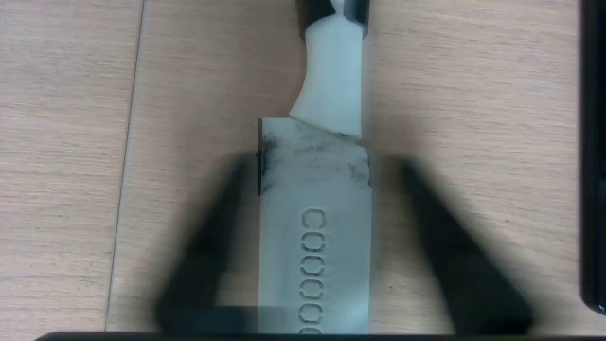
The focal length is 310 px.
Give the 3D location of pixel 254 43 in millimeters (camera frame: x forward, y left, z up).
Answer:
(156, 23, 64)

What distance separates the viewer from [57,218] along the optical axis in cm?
14.4

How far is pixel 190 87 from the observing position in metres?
0.153

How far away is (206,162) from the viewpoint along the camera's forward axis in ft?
0.489

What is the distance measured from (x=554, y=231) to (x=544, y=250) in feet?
0.035

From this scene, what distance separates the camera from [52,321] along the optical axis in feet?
0.456

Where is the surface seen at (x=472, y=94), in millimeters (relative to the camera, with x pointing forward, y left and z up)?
(156, -88, 39)

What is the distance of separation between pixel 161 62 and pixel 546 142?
199 millimetres

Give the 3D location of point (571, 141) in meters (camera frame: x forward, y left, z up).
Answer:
(0.155, -0.138, 0.015)

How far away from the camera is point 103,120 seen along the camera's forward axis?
15.0cm

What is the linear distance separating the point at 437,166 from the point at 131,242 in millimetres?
152

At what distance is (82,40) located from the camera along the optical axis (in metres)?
0.153

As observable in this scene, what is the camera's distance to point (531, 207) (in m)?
0.153

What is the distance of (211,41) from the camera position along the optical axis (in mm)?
155

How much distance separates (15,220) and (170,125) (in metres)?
0.083

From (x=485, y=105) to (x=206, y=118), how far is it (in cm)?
14.0

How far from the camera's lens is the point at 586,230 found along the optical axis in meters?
0.151

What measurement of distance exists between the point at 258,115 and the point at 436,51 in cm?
9.7
